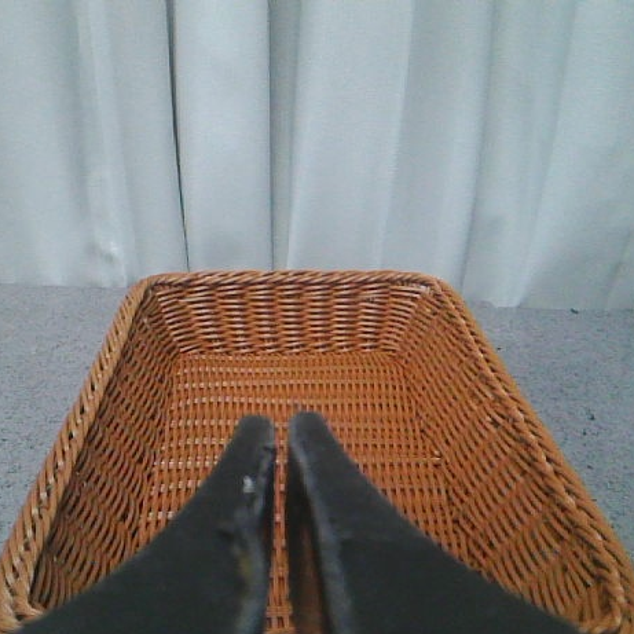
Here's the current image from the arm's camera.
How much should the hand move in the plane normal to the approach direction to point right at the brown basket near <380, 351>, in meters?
right: 0.085 m, then down: 0.149 m
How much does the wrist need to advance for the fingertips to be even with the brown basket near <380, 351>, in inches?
15.1 in
